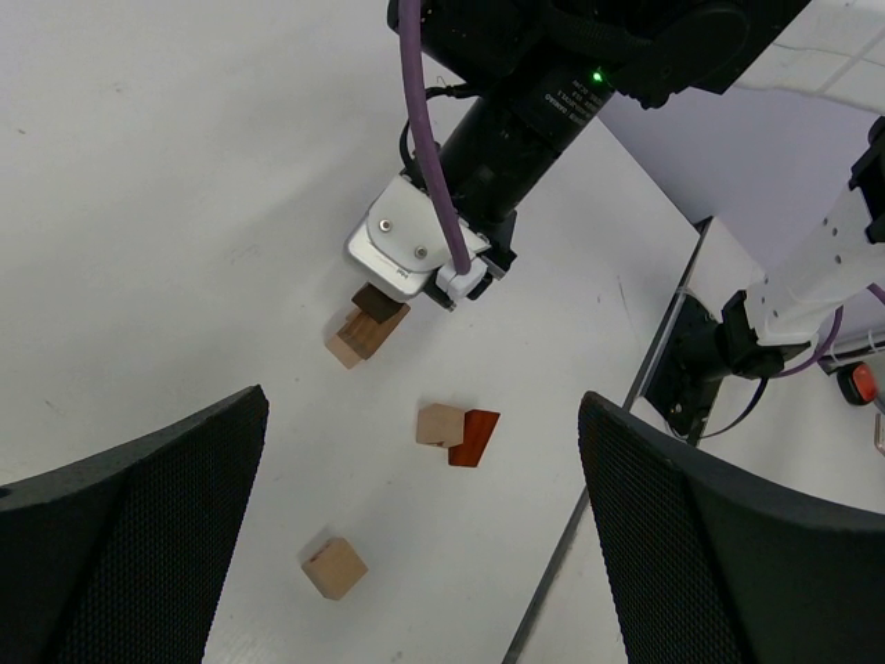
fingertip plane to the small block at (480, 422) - 0.159 m
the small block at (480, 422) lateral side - Right
